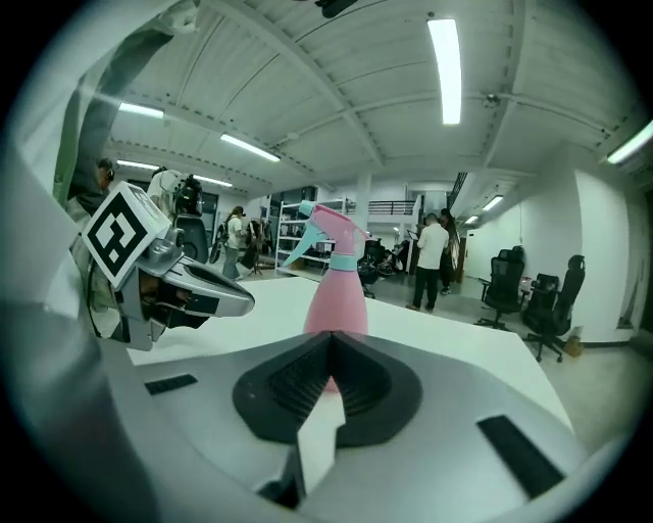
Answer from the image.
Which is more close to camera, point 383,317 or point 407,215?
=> point 383,317
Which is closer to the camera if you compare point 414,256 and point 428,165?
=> point 428,165
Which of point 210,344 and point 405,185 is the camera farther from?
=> point 405,185
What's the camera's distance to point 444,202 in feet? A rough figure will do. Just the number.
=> 13
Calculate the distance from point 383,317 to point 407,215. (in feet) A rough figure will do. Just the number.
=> 16
